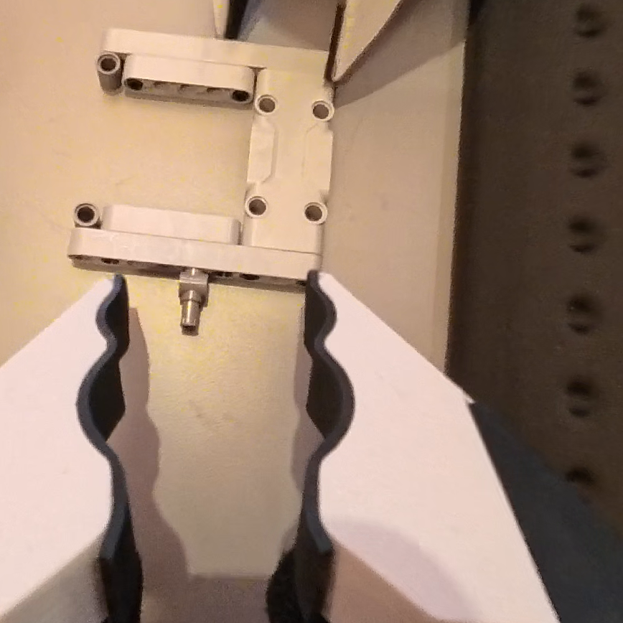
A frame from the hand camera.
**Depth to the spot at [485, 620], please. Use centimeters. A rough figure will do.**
6cm

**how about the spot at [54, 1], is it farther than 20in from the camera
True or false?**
False

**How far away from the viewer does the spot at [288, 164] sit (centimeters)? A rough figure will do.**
17cm

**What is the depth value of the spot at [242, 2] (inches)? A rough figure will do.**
7in

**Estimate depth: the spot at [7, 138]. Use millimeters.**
163mm

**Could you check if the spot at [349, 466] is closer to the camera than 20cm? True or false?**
True

